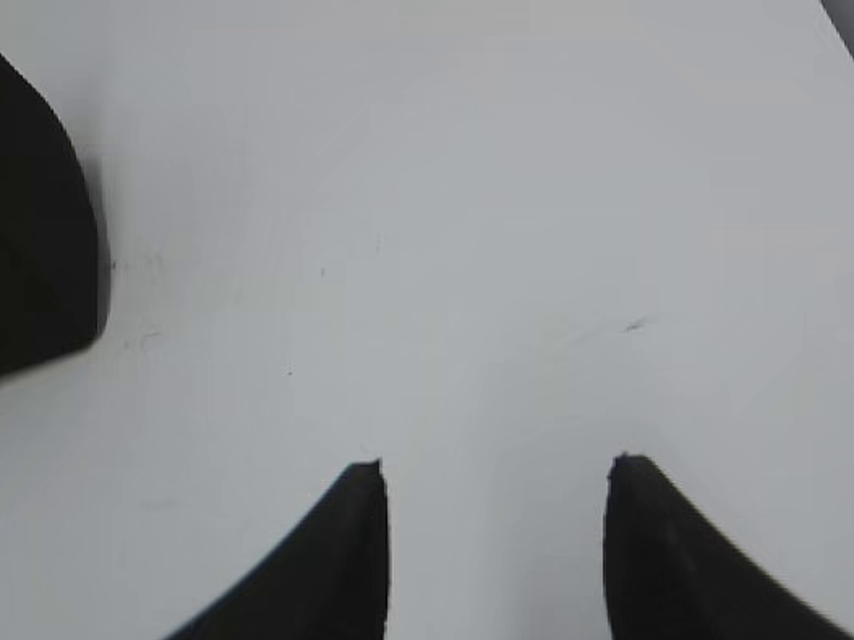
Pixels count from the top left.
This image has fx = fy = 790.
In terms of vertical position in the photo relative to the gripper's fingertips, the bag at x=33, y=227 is further up.
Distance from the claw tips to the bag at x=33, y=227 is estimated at 33.0 cm.
